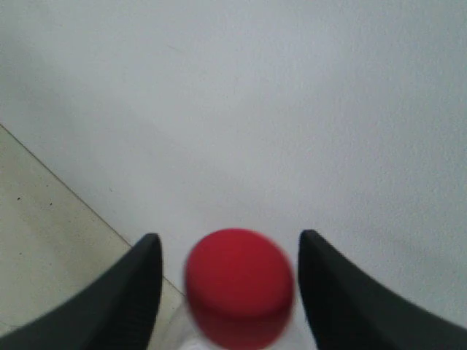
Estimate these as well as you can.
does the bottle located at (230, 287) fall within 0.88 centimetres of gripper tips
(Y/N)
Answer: N.
